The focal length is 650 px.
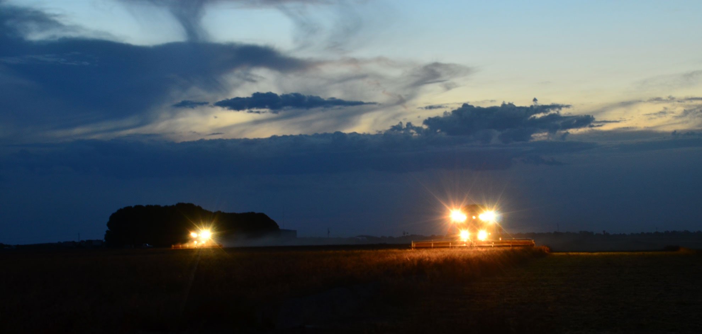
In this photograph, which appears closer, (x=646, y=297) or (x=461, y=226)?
(x=646, y=297)

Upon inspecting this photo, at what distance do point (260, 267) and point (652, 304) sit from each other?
2005 cm

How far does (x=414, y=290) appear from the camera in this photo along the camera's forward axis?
22.6 m

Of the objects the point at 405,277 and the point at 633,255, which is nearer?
the point at 405,277

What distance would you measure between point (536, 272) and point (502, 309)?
14652 mm

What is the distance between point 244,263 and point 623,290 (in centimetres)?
2227

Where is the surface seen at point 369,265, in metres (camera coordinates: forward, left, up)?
(33.28, -0.96, -5.10)

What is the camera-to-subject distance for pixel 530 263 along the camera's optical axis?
40500 millimetres

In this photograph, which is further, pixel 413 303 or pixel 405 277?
pixel 405 277

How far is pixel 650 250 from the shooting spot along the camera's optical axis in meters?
66.2

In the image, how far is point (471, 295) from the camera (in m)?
22.3

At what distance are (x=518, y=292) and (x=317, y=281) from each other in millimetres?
7377

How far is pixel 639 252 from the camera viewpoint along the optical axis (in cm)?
5847

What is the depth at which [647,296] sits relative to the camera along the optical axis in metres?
21.0

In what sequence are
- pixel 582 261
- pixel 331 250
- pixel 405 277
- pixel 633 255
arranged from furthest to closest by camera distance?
pixel 331 250
pixel 633 255
pixel 582 261
pixel 405 277

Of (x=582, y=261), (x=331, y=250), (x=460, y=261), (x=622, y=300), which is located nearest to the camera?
(x=622, y=300)

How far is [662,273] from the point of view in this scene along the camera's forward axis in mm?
30359

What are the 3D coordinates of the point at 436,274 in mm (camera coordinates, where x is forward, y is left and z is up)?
(27703, -3659, -4625)

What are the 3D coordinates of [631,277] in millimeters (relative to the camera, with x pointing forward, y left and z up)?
(28141, -12215, -4821)

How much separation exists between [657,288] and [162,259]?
30522mm

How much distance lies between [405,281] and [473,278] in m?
6.24

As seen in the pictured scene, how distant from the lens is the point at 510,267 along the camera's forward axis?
36.0 metres

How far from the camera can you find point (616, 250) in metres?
65.4
